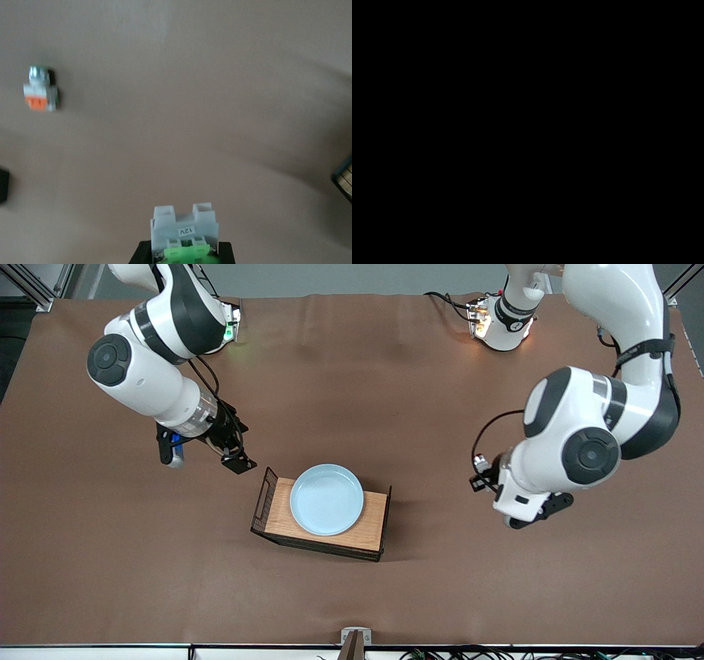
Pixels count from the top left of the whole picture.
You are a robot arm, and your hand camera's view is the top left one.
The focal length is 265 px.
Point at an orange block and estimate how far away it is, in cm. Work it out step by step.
Location: (39, 89)
Endpoints: (41, 66), (41, 110)
Apparent span = 110 - 66 = 44 px
Physical span ≈ 6.6 cm
Distance = focal length · physical span / apparent span = 265 · 6.6 / 44 = 39.8 cm
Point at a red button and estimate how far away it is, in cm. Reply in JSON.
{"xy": [185, 255], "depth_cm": 14.0}
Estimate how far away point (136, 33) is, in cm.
38.0
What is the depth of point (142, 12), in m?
0.37
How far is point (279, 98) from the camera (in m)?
0.39
